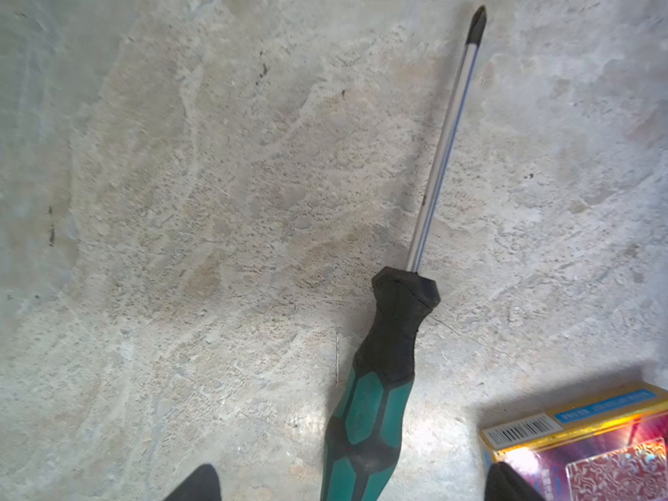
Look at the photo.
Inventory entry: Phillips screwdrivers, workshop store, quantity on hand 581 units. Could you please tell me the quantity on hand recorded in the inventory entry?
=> The recorded quantity on hand is 581 units.
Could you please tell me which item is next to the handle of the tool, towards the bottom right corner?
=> A colourful box with a barcode
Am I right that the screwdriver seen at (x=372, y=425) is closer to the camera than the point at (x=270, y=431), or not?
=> Yes.
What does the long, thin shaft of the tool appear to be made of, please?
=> Shiny metal
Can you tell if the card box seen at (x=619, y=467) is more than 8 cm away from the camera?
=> Yes.
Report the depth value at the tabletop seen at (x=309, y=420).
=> 15.6 cm.
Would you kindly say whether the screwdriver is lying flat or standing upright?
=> The screwdriver is lying flat on the surface.
